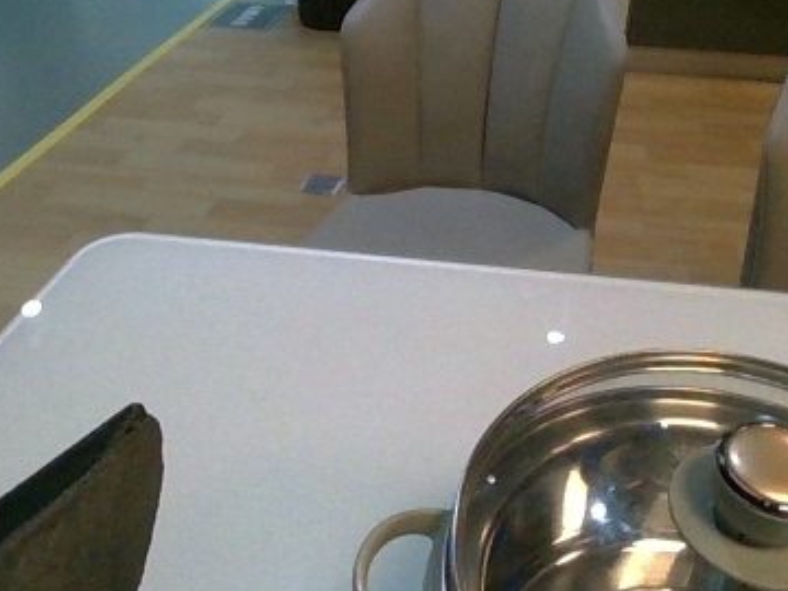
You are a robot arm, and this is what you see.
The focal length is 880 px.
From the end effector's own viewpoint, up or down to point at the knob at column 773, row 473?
Direction: down.
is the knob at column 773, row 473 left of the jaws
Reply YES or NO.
NO.
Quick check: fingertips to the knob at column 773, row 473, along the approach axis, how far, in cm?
Something like 16.4cm.
